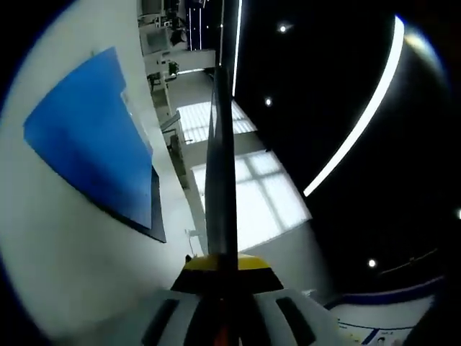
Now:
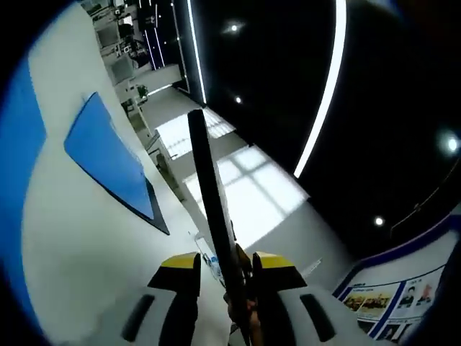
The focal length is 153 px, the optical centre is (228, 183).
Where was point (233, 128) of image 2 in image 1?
[254, 128]
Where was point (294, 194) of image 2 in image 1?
[298, 212]
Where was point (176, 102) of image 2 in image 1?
[205, 87]
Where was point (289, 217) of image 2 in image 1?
[286, 233]
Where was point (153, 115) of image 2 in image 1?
[178, 94]
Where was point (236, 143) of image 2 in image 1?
[254, 144]
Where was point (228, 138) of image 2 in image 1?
[248, 137]
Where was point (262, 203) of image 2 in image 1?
[264, 212]
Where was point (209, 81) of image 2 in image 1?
[242, 75]
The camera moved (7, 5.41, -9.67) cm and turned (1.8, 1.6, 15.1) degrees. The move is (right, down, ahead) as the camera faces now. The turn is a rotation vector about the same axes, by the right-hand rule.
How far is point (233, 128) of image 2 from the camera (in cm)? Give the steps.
Match in image 1: (254, 128)
Lens distortion: small
Without the rotation = (254, 128) rotated by (-1.8, -1.6, -15.1) degrees = (235, 129)
Disparity in x = 235 - 233 = 2 px, too small to triangulate
Depth: about 379.2 cm
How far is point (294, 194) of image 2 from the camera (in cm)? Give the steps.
Match in image 1: (298, 212)
Lens distortion: too large to triangulate
Depth: about 262.3 cm
